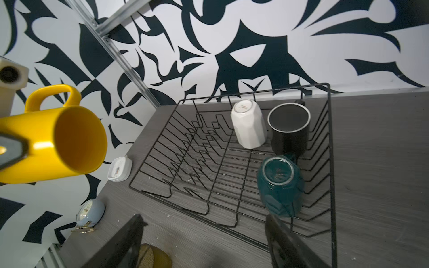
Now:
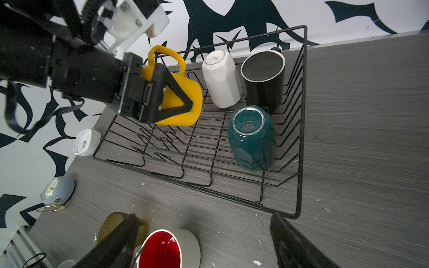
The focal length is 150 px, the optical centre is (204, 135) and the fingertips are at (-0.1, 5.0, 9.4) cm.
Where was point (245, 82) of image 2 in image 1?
[272, 129]
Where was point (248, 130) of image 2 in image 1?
[278, 180]
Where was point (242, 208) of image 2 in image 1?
[269, 257]
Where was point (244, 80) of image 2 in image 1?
[271, 128]
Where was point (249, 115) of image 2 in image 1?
[278, 165]
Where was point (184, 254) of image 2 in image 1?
out of view
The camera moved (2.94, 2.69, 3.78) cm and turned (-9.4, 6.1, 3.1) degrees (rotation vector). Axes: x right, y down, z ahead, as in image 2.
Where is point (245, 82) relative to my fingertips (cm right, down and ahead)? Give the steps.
Match in image 1: (272, 129)
Lens distortion: small, but non-square pixels can throw off triangulation
Depth by eye ≈ 29.5 cm
Right of the camera ≈ 8.0 cm
Down from the camera ≈ -9.8 cm
From the fingertips = (right, down, depth) − fingertips = (8.0, -9.8, 29.5) − (-0.1, 5.0, 9.4) = (8.1, -14.8, 20.1) cm
Between the fingers? no
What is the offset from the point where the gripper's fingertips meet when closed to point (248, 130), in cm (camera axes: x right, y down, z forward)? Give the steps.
Match in image 1: (278, 180)
Lens distortion: small, but non-square pixels can throw off triangulation
Depth by eye ≈ 22.2 cm
Right of the camera = (x − centre x) × depth ÷ focal length = (248 − 204) × 22.2 ÷ 150 = 6.5 cm
Down from the camera = (y − centre y) × depth ÷ focal length = (130 − 135) × 22.2 ÷ 150 = -0.7 cm
From the fingertips = (right, down, depth) − fingertips = (6.5, -0.7, 22.2) − (-0.1, 5.0, 9.4) = (6.6, -5.7, 12.8) cm
Between the fingers? no
